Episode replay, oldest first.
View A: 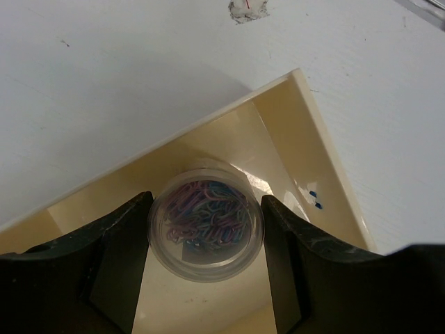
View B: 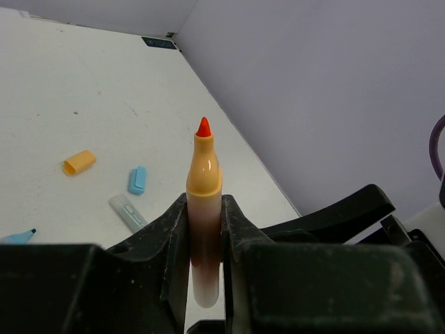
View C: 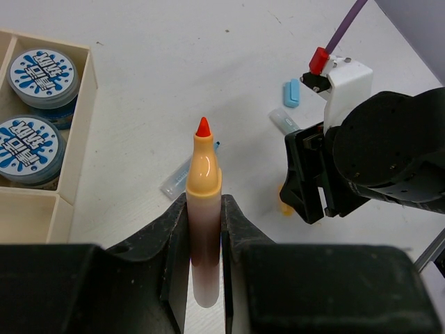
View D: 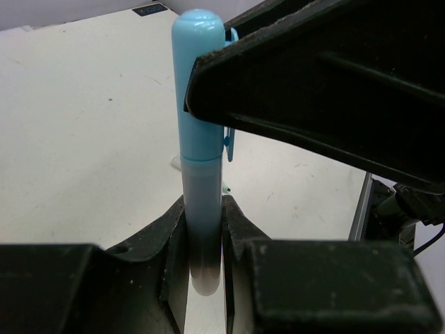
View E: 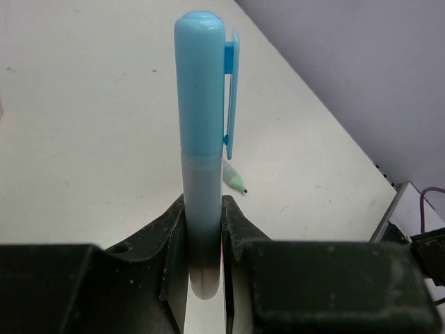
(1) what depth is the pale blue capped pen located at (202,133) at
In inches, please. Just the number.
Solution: 3.3
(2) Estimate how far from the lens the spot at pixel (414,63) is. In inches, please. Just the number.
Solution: 23.1
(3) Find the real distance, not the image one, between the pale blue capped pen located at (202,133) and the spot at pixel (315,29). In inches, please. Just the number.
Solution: 29.1
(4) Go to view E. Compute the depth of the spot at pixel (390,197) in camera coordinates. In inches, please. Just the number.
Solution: 24.8
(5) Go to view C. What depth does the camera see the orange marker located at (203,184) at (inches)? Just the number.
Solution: 4.0
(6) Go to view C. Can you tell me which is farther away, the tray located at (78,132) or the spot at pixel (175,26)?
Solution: spot at pixel (175,26)
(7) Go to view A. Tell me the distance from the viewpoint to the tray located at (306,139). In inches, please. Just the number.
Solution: 5.2
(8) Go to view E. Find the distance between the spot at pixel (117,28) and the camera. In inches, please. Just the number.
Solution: 19.0
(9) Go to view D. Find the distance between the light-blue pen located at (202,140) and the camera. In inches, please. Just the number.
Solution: 3.3
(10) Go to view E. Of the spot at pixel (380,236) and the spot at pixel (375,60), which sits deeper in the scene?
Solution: spot at pixel (375,60)
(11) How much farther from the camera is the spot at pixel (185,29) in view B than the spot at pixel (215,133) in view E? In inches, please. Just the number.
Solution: 28.5
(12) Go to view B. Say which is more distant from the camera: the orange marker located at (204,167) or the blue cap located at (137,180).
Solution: blue cap
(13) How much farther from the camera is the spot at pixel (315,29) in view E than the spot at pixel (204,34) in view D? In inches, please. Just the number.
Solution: 24.2
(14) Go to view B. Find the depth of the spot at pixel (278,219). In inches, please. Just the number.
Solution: 24.9
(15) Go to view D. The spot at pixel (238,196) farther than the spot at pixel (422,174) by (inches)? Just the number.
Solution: 14.6
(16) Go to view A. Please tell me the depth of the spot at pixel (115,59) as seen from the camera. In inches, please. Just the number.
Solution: 7.0
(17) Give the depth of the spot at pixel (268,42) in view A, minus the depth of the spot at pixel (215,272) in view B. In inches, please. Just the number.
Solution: 2.0
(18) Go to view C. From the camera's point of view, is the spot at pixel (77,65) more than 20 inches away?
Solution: no
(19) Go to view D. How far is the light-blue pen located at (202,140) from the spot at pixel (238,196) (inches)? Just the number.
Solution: 14.7
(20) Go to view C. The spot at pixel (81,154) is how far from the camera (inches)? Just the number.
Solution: 12.6
